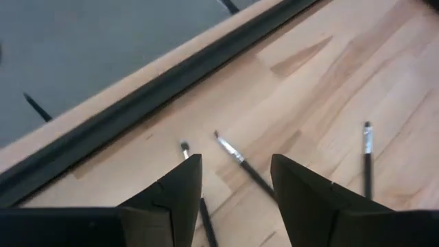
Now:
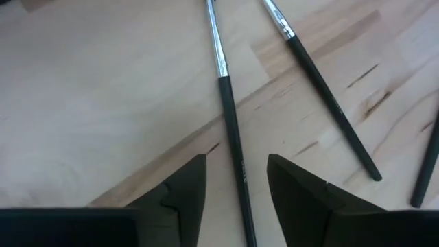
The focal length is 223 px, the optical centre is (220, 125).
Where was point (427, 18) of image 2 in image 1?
[335, 127]
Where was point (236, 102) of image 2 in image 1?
[211, 213]
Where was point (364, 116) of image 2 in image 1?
hidden
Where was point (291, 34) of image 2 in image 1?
[242, 159]
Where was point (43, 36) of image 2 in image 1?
[85, 192]
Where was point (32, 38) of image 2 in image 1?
[78, 195]
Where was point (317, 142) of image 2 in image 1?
[274, 232]
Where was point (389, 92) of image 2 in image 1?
hidden
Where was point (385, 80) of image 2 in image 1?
hidden
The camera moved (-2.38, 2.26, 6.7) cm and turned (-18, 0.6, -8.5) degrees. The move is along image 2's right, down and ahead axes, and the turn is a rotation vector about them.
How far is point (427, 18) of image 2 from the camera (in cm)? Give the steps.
In image 1: (335, 127)
Lens distortion: small
With the camera's turn undone = (335, 127) rotated by (18, -0.6, 8.5) degrees = (340, 73)
Parallax in x = 340 - 427 = -87 px
Pixels from centre = 340 - 220 = 120 px
Depth = (focal length * move right - pixels from centre * move ahead) / parallax = (223 * (-2.38) - 120 * 6.7) / (-87) = (-530.74 - 804) / (-87) = -1334.74 / (-87) = 15.3 cm
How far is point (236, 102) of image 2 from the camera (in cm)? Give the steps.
In image 1: (211, 213)
Lens distortion: small
With the camera's turn undone = (211, 213) rotated by (18, -0.6, 8.5) degrees = (202, 137)
Parallax in y = 137 - 102 = 35 px
Pixels from centre = 137 - 125 = 12 px
Depth = (focal length * move down - pixels from centre * move ahead) / parallax = (223 * 2.26 - 12 * 6.7) / 35 = (503.98 - 80.4) / 35 = 423.58 / 35 = 12.1 cm
